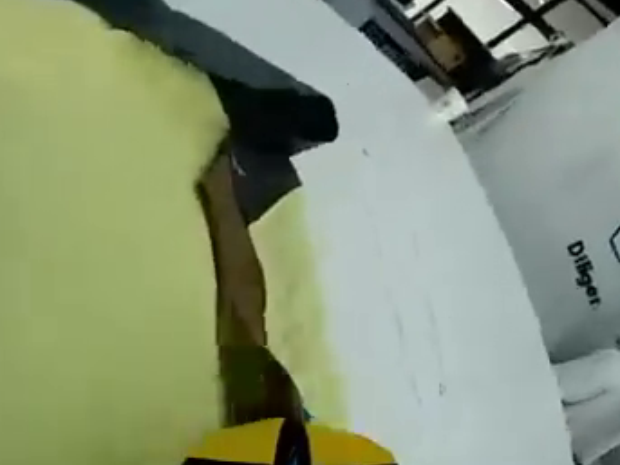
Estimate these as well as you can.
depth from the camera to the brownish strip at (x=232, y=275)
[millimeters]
169
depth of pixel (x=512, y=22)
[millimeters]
3051
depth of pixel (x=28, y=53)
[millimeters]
129
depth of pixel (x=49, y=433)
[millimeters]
85
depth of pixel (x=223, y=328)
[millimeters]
153
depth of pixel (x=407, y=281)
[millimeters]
312
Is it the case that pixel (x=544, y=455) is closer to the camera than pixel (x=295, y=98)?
nope
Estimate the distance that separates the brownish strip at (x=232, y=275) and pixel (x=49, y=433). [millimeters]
104
